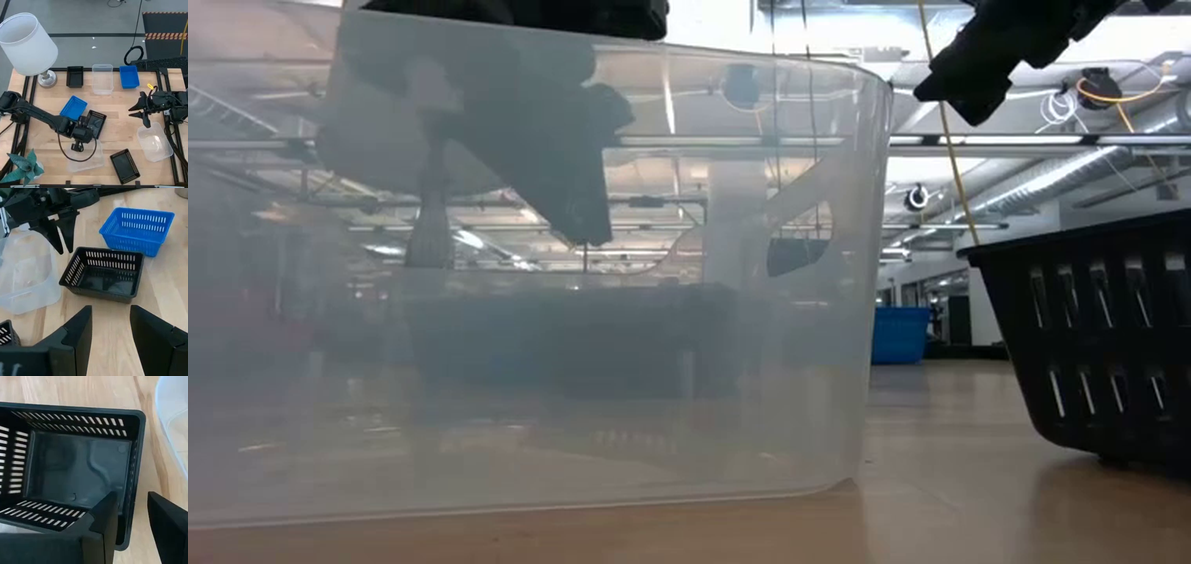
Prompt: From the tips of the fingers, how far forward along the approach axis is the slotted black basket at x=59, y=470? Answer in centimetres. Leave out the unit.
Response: 9.3

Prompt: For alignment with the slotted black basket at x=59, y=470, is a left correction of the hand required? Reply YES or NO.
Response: YES

